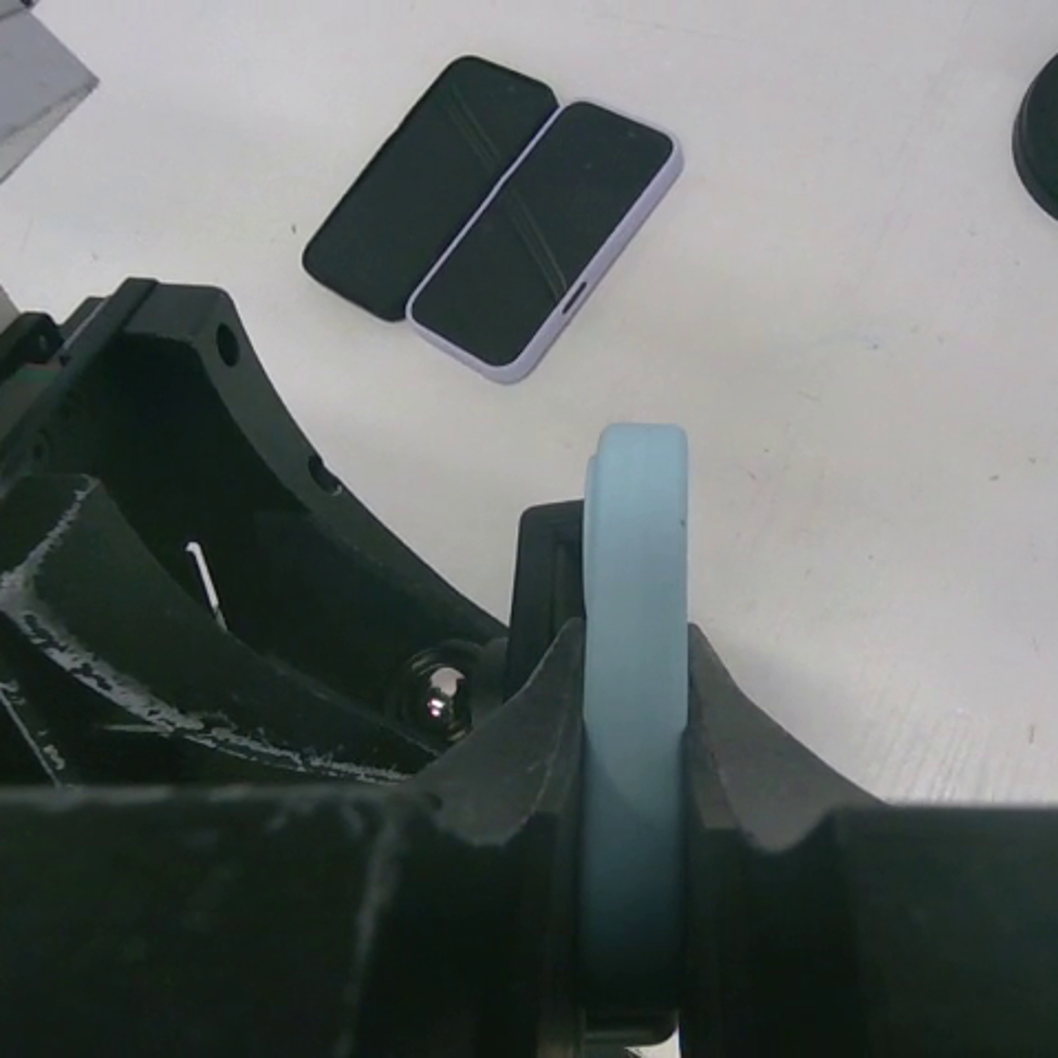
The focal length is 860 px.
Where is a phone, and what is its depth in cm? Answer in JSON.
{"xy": [512, 281], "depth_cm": 41.3}
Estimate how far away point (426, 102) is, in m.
0.460
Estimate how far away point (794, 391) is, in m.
0.379
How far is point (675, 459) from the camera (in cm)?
10.3
